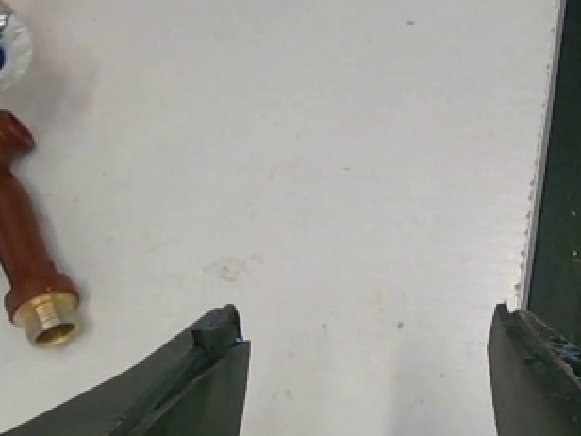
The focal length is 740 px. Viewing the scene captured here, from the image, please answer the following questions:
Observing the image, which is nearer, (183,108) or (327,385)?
(327,385)

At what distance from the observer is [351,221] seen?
0.277 metres

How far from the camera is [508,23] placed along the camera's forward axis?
10.71 inches

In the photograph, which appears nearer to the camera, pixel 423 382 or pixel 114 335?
pixel 423 382

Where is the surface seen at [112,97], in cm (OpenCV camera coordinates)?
(-7.7, -5.3, 33.7)

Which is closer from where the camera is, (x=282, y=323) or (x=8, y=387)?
(x=282, y=323)

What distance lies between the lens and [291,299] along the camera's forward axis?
10.98 inches

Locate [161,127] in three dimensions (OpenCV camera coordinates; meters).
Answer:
(-0.054, -0.038, 0.322)

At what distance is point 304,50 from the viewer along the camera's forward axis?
0.997 feet

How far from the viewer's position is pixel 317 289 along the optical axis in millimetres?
276

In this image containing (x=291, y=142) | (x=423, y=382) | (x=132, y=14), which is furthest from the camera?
(x=132, y=14)

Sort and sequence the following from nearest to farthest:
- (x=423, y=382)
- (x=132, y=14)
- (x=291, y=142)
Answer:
(x=423, y=382) < (x=291, y=142) < (x=132, y=14)

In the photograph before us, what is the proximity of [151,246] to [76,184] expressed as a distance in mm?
50

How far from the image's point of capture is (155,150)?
321mm

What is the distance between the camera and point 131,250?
0.313m

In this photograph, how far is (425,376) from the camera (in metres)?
0.252

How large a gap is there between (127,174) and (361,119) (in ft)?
0.342

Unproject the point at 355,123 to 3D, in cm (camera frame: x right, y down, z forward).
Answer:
(2.6, -3.6, 28.6)

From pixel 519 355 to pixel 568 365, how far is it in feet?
0.039

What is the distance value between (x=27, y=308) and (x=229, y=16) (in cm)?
14.5

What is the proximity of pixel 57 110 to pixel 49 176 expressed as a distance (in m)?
0.031

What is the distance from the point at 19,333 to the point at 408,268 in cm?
17.0

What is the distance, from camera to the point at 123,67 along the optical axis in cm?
33.9
